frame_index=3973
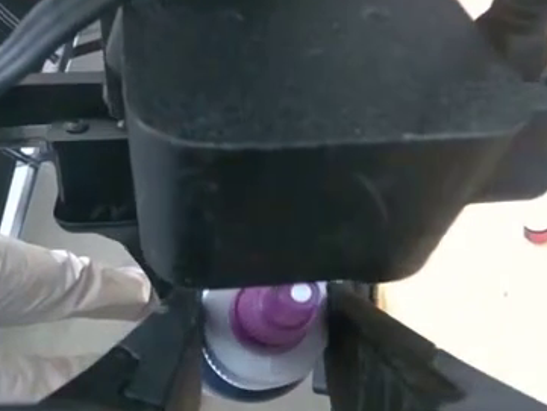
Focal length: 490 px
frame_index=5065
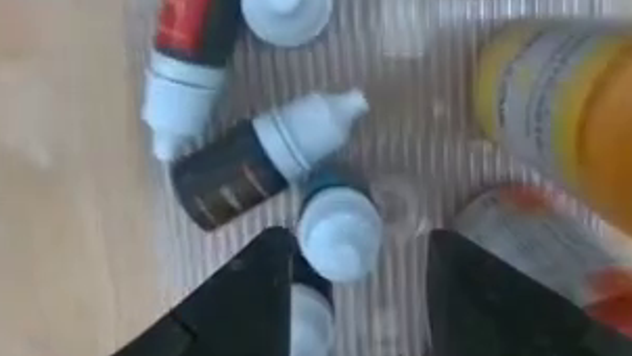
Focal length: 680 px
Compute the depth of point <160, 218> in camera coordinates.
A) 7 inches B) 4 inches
A) 7 inches
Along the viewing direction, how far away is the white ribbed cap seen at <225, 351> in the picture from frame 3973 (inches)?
4 inches
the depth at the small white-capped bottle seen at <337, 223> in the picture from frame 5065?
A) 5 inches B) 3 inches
A) 5 inches
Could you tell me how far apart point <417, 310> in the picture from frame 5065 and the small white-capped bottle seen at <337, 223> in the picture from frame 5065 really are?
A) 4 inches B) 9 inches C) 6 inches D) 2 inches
D) 2 inches
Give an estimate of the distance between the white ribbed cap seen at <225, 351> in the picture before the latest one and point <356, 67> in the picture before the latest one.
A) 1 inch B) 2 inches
B) 2 inches
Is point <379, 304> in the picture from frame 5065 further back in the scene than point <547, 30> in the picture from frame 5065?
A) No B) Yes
B) Yes
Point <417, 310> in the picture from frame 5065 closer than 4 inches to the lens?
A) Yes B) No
B) No
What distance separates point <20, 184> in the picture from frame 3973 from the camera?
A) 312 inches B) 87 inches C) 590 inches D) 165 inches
B) 87 inches
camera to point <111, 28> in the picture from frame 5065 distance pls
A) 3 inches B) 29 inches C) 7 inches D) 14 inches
C) 7 inches
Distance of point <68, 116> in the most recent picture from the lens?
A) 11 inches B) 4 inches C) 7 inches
C) 7 inches
